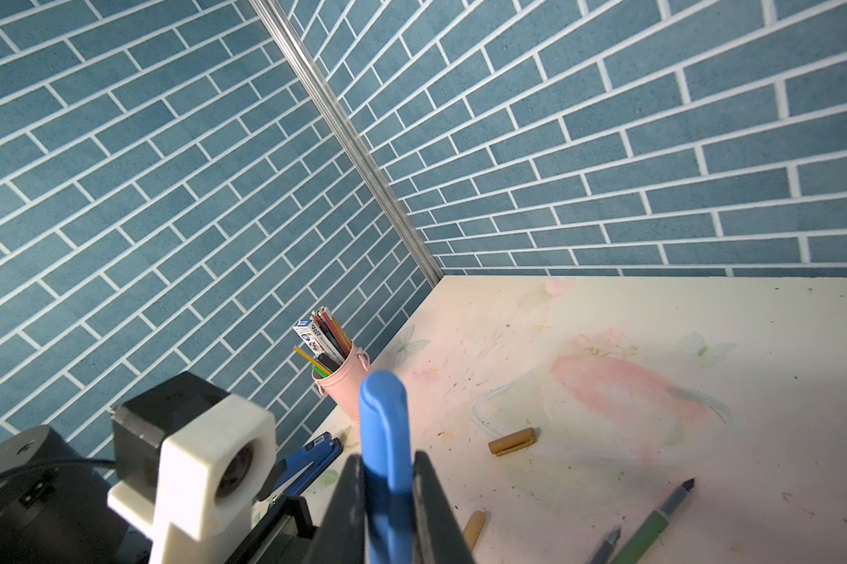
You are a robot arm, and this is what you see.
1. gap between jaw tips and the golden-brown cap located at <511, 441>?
The golden-brown cap located at <511, 441> is 15.1 inches away.
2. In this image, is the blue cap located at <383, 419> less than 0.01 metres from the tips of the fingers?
no
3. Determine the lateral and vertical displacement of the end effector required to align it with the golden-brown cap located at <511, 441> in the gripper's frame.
The sideways and vertical offset from the gripper's axis to the golden-brown cap located at <511, 441> is 6.2 inches to the right and 10.5 inches down.
